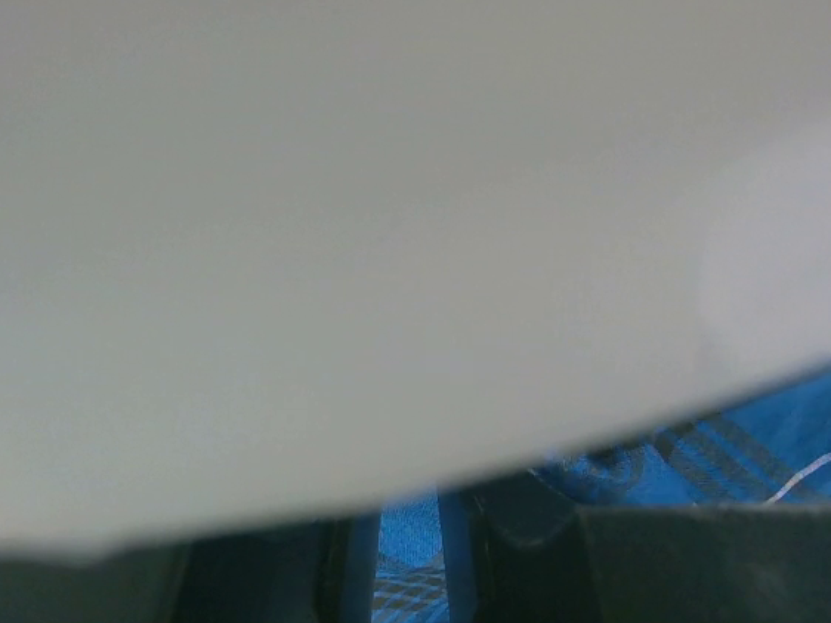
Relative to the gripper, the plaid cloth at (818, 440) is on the right.
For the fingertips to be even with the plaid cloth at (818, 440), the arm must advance 0.01 meters.
